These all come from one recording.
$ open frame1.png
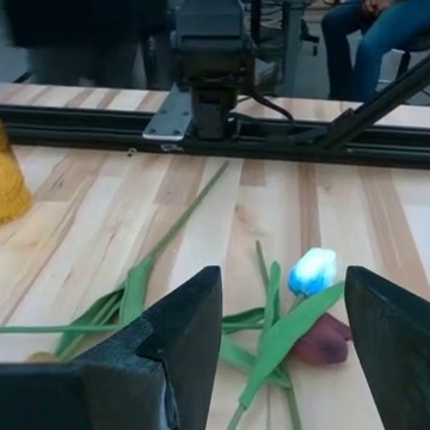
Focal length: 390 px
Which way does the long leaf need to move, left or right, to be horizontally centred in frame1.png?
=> Left
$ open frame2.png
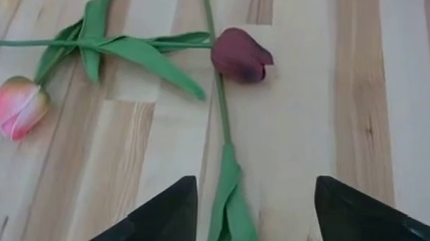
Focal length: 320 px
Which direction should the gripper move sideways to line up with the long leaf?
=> Left
